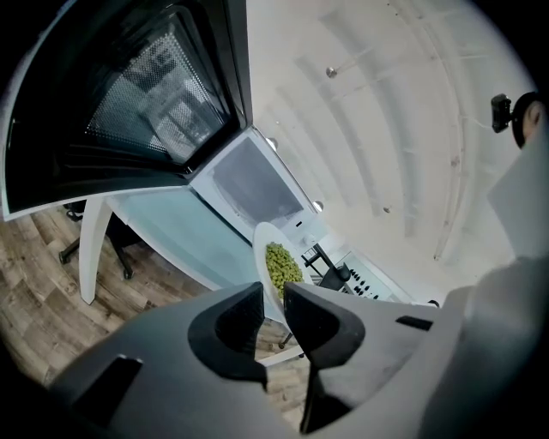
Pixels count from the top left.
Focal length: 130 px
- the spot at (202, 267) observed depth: 20.5cm
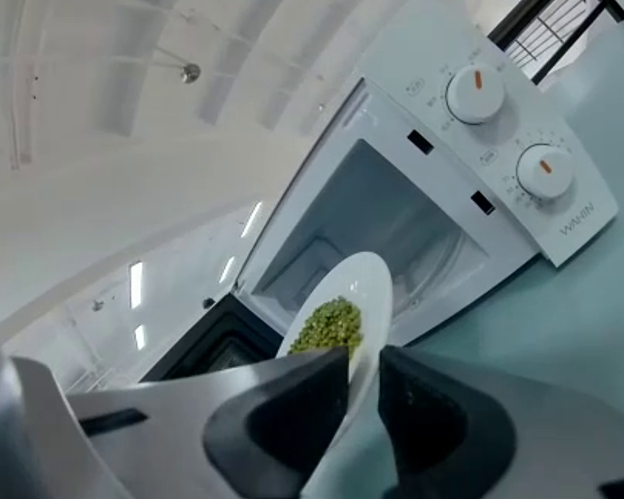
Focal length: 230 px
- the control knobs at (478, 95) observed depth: 10.3cm
